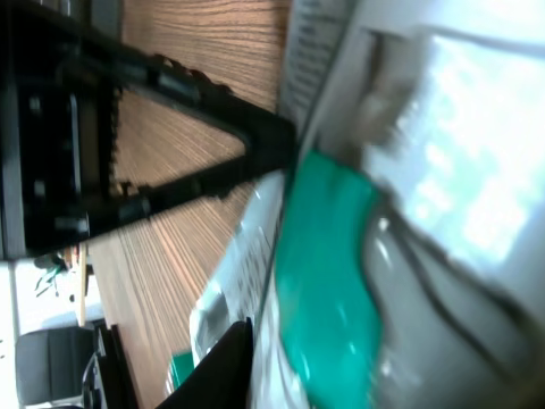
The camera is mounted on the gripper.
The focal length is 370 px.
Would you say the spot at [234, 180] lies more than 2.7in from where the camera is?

Yep

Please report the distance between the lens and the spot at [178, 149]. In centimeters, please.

24.0cm

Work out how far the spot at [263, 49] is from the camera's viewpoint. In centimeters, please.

14.7cm

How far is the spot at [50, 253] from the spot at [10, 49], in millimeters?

48mm

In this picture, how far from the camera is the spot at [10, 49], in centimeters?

8.7cm

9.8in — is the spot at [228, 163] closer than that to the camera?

Yep

